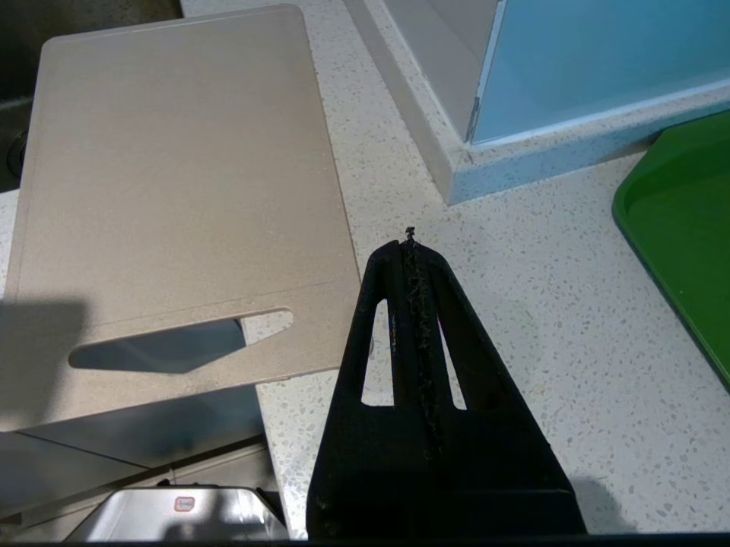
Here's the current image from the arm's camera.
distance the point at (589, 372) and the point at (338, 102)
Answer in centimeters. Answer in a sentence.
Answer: The vector from the point at (589, 372) to the point at (338, 102) has a length of 29.9 centimeters.
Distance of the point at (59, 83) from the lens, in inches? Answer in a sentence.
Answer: The distance between the lens and the point at (59, 83) is 17.3 inches.
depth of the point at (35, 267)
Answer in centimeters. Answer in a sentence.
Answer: Along the camera's viewing axis, the point at (35, 267) is 35.6 centimeters out.
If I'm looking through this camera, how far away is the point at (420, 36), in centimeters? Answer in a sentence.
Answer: Measured from the camera, the point at (420, 36) is 36.3 centimeters away.
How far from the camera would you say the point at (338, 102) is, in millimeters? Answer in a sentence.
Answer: The point at (338, 102) sits 433 millimeters from the camera.
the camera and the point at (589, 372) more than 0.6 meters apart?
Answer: no
